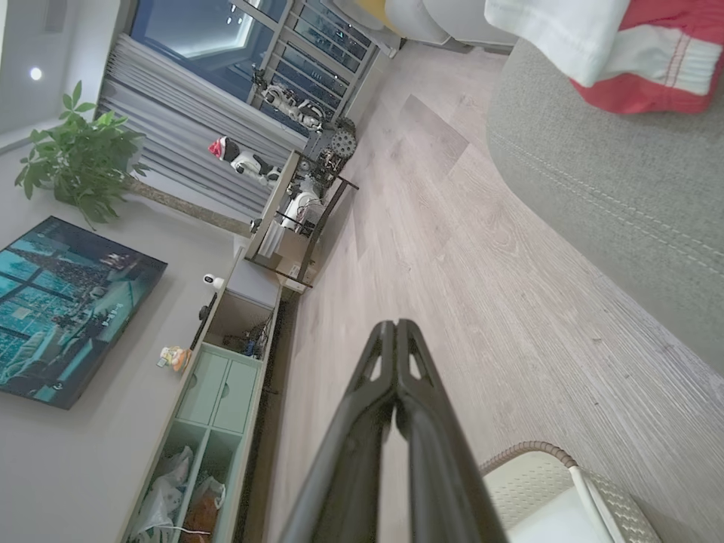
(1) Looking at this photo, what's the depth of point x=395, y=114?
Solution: roughly 2.36 meters
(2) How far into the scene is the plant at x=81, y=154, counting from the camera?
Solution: roughly 3.08 meters
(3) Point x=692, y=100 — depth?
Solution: roughly 0.16 meters
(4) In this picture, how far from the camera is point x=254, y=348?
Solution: roughly 2.29 meters
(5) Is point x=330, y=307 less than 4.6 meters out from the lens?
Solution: yes
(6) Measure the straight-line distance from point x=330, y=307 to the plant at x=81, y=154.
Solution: roughly 2.61 meters
